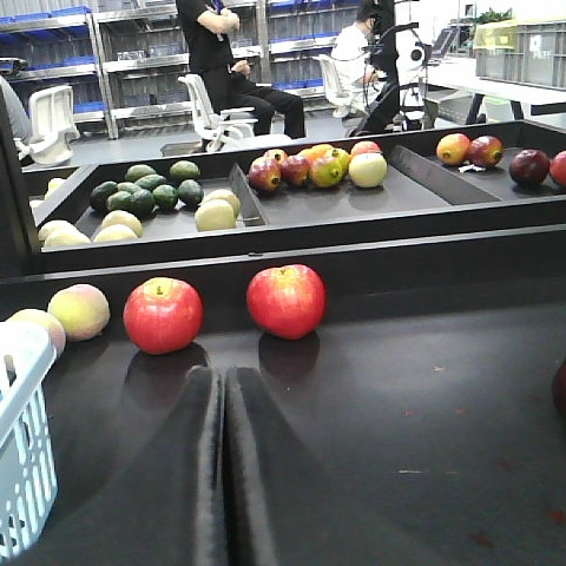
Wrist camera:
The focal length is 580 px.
Query: What's the grasp width for the dark apple at (285, 295)? Spell it out.
Result: Ten centimetres
Query: depth of the dark apple at (285, 295)
Spell it out.
Result: Sixty-nine centimetres
